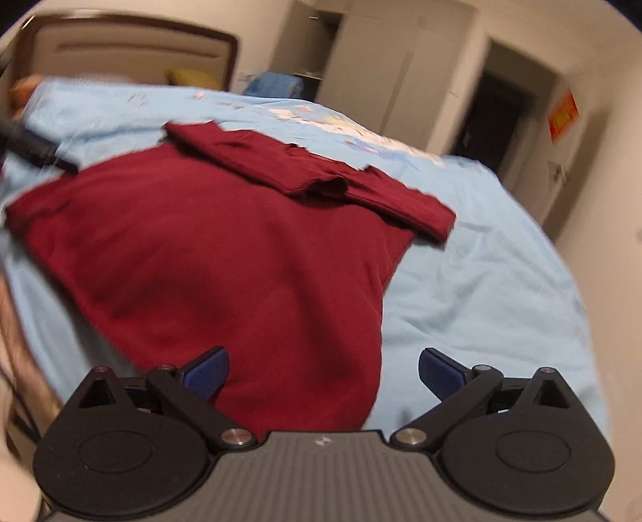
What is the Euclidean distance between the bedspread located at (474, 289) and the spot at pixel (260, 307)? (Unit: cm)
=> Just about 22.1 centimetres.
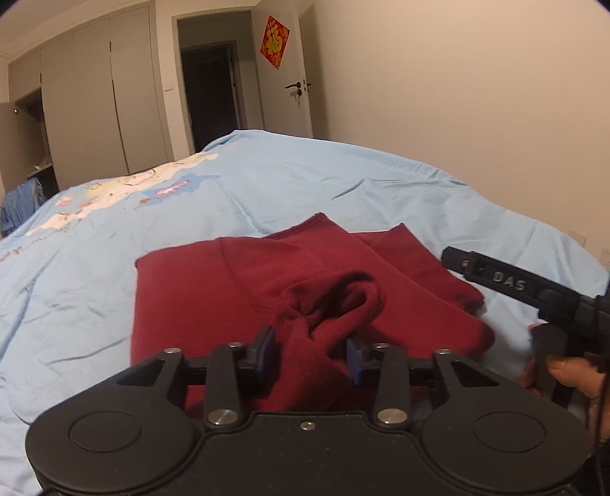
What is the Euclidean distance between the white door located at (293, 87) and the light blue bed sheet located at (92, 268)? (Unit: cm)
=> Just about 221.2 centimetres.
